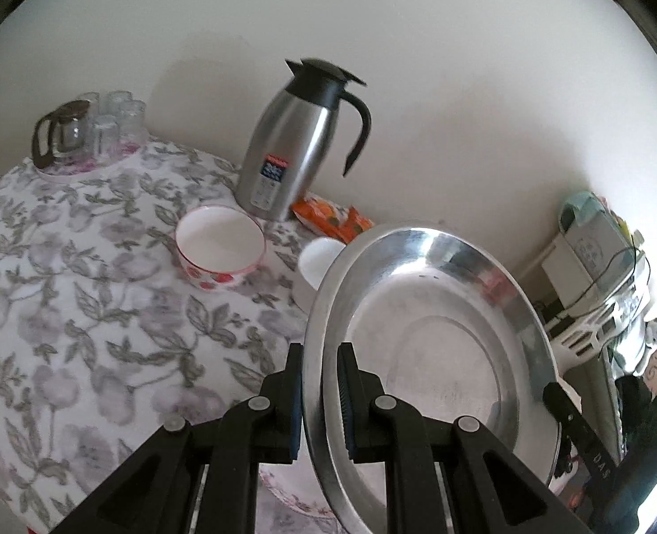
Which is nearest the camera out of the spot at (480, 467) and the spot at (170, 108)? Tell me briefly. Closer: the spot at (480, 467)
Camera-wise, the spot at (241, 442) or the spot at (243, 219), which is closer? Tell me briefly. The spot at (241, 442).
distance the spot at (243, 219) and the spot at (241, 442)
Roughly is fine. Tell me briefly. That's roughly 13 in.
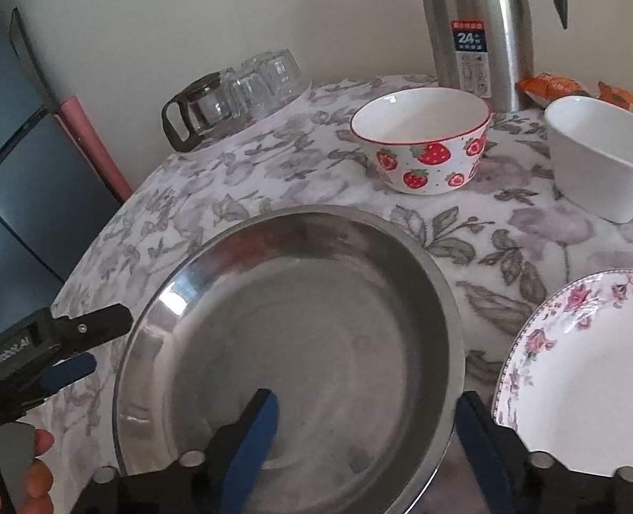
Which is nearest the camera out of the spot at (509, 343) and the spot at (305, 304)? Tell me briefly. Closer: the spot at (509, 343)
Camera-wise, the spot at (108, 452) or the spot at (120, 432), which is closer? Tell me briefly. The spot at (120, 432).
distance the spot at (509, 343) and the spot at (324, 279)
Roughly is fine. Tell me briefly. That's roughly 5 in.
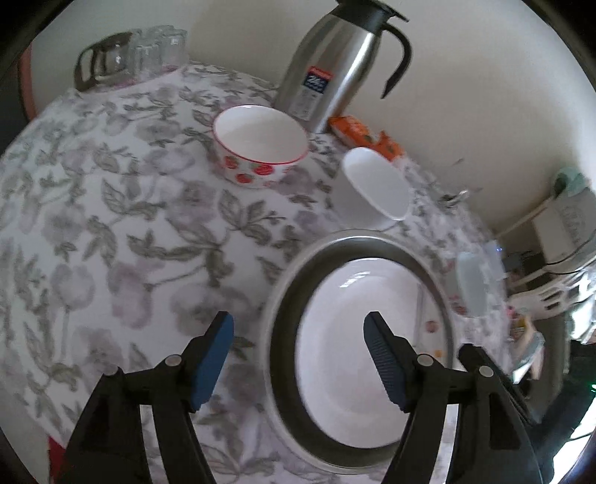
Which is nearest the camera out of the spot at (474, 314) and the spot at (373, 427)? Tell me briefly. Closer: the spot at (373, 427)
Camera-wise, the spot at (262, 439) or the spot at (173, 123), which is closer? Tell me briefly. The spot at (262, 439).
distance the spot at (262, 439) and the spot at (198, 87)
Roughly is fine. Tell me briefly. That's roughly 21 in.
